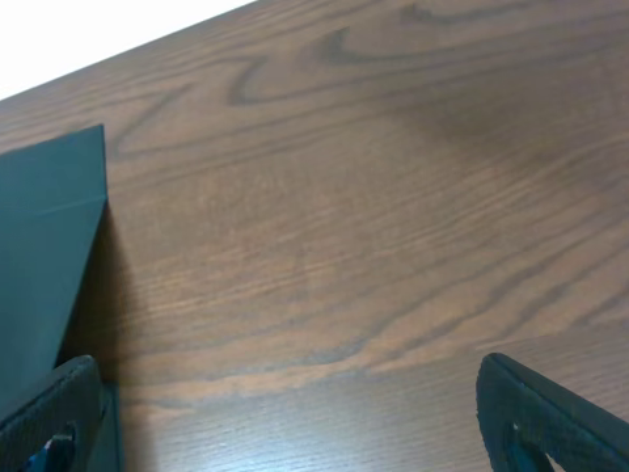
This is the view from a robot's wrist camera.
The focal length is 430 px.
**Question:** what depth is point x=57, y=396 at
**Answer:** 3.0 inches

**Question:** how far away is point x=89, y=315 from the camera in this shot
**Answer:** 14.2 inches

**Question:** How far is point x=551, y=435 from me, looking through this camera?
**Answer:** 2.8 inches

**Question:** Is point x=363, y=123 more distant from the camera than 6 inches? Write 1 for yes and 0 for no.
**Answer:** 1

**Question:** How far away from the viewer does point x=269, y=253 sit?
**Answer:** 13.6 inches

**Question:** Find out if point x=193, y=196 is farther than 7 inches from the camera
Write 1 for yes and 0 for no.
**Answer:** 1

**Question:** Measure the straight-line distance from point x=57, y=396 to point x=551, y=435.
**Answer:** 3.4 inches

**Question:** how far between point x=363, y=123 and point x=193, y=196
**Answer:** 6.2 inches

